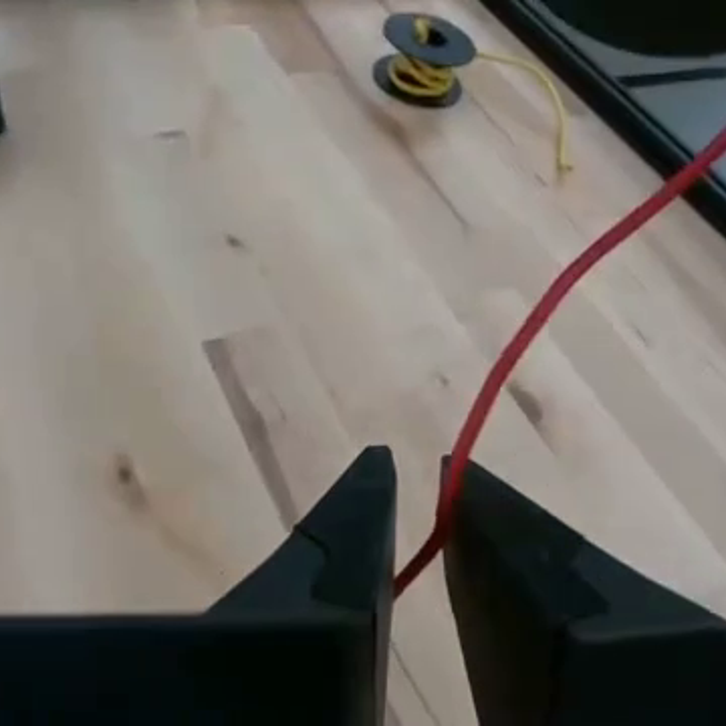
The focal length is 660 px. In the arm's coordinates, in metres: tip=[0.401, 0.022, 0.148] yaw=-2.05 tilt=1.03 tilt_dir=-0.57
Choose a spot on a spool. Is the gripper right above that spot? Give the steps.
Spool: pixel (432, 53)
Spot straight below the gripper: (326, 688)
Offset right in the image ≈ 0.057 m
Offset up in the image ≈ 0.394 m
Image right, in the arm's axes = (cos(yaw), sin(yaw)) = (cos(-2.05), sin(-2.05)) = (-0.461, -0.887)
Image up, in the arm's axes = (-sin(yaw), cos(yaw)) = (0.887, -0.461)
Move = offset right * image right + offset up * image up = 0.057 * (-0.461, -0.887) + 0.394 * (0.887, -0.461) = (0.323, -0.232) m
Goal = tip + move = (0.401, 0.022) + (0.323, -0.232) = (0.724, -0.210) m
Distance to move = sqrt(0.323^2 + (-0.232)^2) = 0.398 m
Lined up (within 0.02 m)? 0.398 >= 0.02, so no
